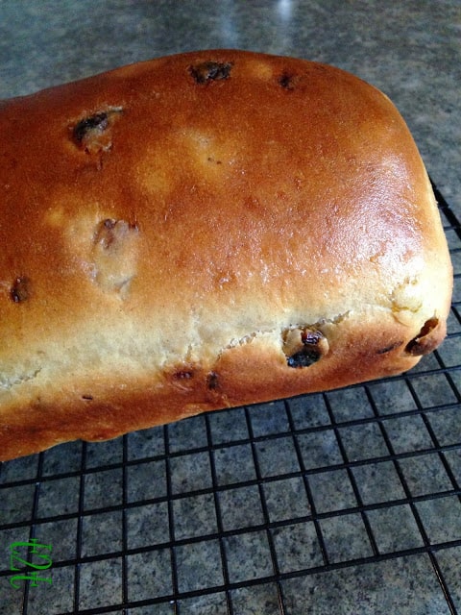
Estimate how far from the lens the dark raisin on crust seen at (x=96, y=131) is. I need it in meters.

about 0.229 m

From where this photo was taken, how far away is point (x=26, y=188)? I need it in meters.

about 0.222 m

What is the depth value of point (x=182, y=409)? I need it in meters.

about 0.234 m

Tell me how far it is between point (x=54, y=150) and the dark raisin on crust seen at (x=96, y=131). I need it in meters.

about 0.012 m

Please tell me the depth of point (x=54, y=150) as seen from the camera. I need it in meters.

about 0.227 m

Estimate the distance between the camera and point (x=266, y=378). I need it in meters.

about 0.228 m

need distance point (x=182, y=409) to point (x=266, y=378)
I need it in meters.

about 0.024 m

